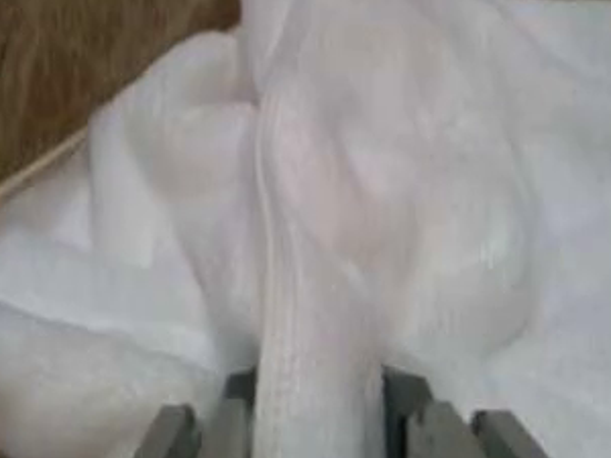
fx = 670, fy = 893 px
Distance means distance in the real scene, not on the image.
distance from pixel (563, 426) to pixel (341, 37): 132 millimetres
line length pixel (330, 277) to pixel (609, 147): 135 millimetres
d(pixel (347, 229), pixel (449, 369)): 44 millimetres
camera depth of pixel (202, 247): 213 millimetres
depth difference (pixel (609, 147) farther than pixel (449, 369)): 61 millimetres
